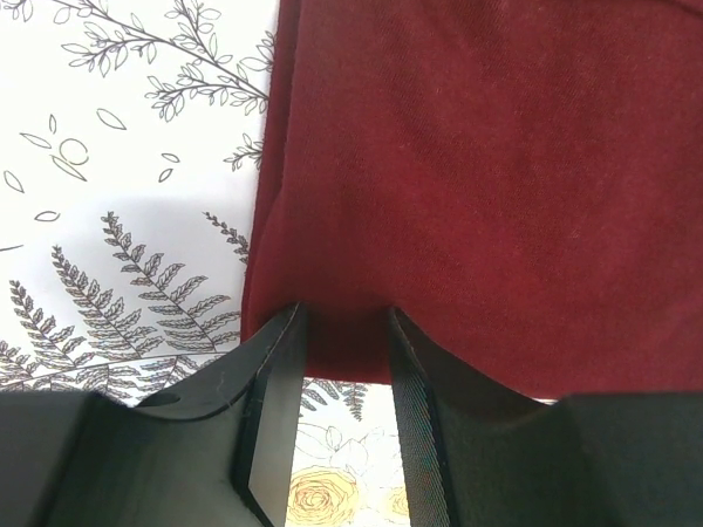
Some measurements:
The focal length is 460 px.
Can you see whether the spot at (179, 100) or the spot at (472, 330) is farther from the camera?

The spot at (472, 330)

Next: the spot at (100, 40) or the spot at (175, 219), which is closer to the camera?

The spot at (100, 40)

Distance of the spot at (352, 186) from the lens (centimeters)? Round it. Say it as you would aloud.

Thirteen centimetres

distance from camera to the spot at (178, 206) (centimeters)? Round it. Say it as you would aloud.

Fourteen centimetres

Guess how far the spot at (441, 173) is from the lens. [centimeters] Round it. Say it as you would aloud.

Fourteen centimetres

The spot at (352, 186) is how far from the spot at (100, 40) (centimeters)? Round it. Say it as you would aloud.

Eight centimetres

